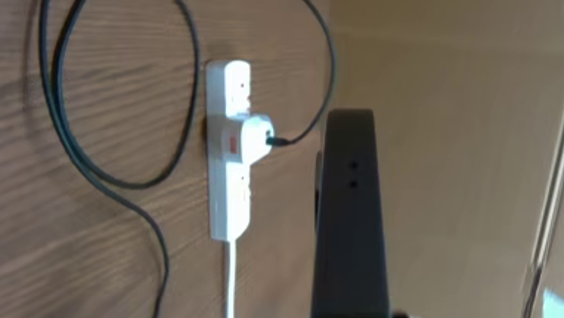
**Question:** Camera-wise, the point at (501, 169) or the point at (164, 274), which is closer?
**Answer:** The point at (164, 274) sits closer.

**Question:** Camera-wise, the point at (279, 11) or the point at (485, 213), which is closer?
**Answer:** The point at (279, 11) sits closer.

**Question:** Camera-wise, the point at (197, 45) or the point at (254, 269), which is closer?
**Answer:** The point at (197, 45) sits closer.

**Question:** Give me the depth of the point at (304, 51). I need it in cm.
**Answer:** Roughly 78.2 centimetres.

